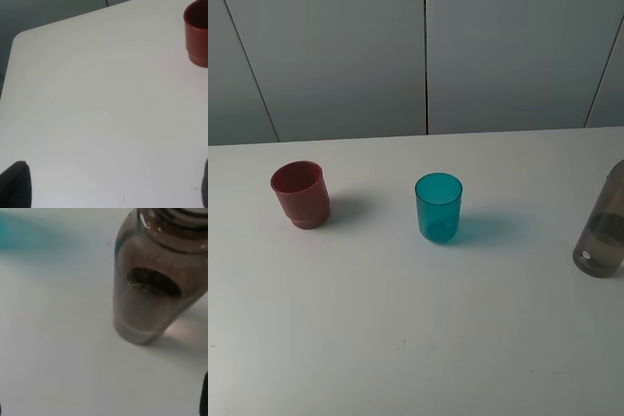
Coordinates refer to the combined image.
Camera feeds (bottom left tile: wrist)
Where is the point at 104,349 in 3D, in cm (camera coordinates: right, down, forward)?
(0.1, 4.4, 30.5)

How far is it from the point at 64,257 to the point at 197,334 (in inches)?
7.34

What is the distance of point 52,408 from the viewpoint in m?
0.28

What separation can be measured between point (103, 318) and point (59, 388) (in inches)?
3.69

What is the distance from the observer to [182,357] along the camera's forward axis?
0.999ft

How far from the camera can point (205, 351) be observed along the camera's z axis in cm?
30.7

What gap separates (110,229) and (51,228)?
7.8cm

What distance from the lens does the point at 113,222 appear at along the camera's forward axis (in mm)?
348

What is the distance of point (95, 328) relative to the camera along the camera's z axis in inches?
12.28

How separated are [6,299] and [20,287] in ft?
0.08

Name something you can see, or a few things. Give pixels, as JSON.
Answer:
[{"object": "bottle", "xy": [153, 291]}]

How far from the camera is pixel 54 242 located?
34.1cm

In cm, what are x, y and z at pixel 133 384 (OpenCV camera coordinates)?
(3.2, 8.0, 29.6)

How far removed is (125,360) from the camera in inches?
11.92

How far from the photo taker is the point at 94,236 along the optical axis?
0.34 metres
